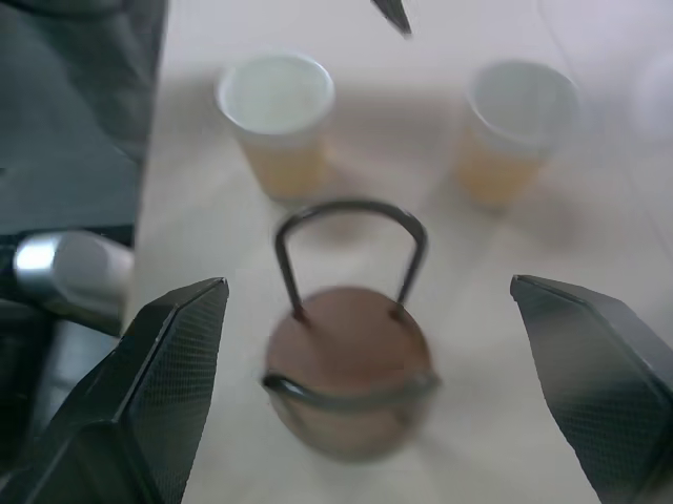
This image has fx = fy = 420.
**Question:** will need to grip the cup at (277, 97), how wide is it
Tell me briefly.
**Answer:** The real-world width of the cup at (277, 97) is close to 2.6 in.

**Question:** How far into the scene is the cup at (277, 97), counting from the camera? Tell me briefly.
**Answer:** Along the camera's viewing axis, the cup at (277, 97) is 11.3 in out.

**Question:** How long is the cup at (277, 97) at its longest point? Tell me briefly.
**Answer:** End to end, the cup at (277, 97) spans about 4.0 in.

